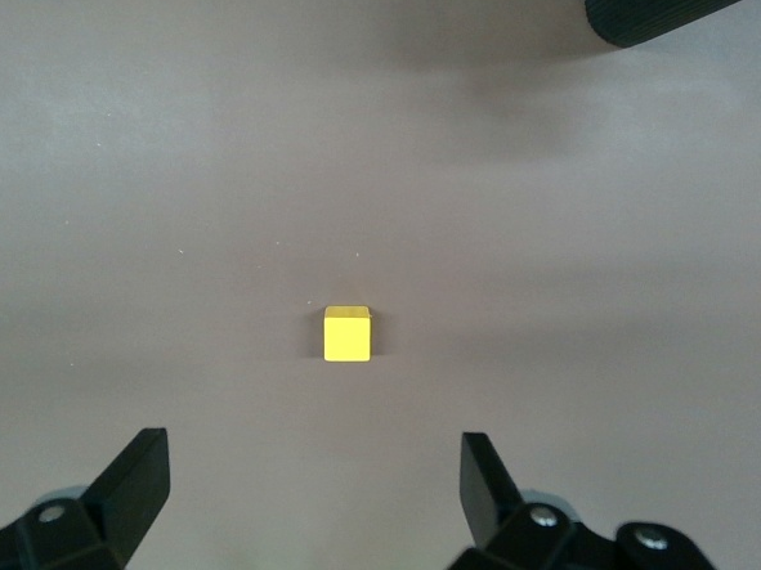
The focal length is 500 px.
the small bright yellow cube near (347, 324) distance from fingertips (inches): 14.6
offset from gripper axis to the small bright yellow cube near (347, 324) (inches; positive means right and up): (0.3, -1.9)
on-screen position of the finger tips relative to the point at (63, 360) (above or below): below
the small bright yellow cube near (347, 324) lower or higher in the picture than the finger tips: higher
